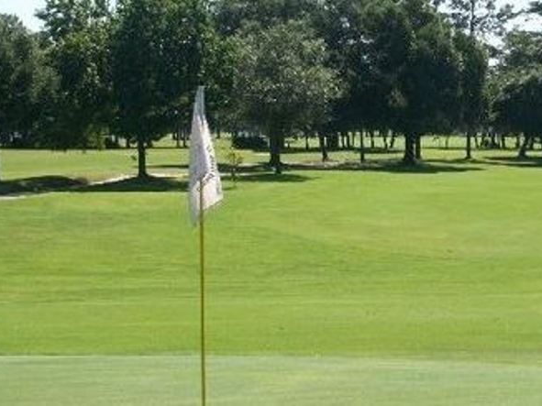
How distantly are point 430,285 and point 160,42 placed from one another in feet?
126

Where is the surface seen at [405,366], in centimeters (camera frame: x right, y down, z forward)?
(176, 213, 1433)

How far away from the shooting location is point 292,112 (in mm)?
69372

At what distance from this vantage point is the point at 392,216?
47458mm

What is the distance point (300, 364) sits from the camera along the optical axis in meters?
14.3

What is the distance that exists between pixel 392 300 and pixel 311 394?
15.4 meters

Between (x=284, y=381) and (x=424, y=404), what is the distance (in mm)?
2154

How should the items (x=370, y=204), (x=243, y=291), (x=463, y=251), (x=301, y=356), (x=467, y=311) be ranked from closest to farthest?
(x=301, y=356)
(x=467, y=311)
(x=243, y=291)
(x=463, y=251)
(x=370, y=204)

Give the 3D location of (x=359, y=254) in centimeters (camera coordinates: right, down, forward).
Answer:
(305, 178, 3812)

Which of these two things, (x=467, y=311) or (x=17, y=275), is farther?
(x=17, y=275)

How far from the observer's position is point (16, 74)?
2345 inches

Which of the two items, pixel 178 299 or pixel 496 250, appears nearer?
pixel 178 299

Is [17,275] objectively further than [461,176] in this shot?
No

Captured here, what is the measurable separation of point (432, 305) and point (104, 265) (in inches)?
565

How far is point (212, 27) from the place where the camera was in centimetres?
6995

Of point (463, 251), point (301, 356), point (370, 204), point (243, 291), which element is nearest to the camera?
point (301, 356)

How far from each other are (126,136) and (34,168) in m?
10.6

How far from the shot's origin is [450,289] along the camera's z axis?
30146 millimetres

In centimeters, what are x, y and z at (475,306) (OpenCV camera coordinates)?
(463, 235, 2488)

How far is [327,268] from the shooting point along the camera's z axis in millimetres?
35715

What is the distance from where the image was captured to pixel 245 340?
19.0 meters

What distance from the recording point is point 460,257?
38.2 metres

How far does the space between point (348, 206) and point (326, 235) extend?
8.09 m
